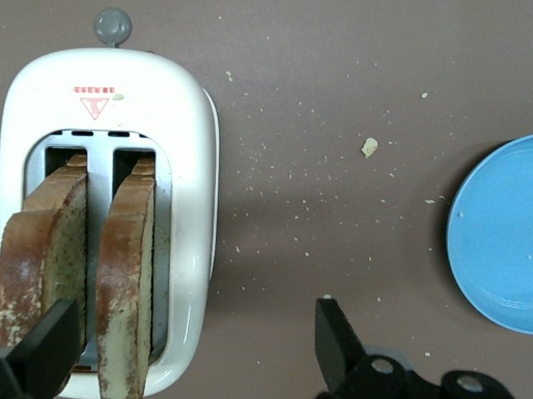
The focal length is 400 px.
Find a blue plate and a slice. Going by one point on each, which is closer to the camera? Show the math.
Blue plate: at (500, 223), depth: about 40.1 cm
Slice: at (123, 283), depth: about 17.1 cm
Comparison: 17.1 < 40.1
Closer to the camera: slice
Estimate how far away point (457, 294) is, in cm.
41.1
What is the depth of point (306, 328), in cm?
41.3
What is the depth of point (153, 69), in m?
0.239
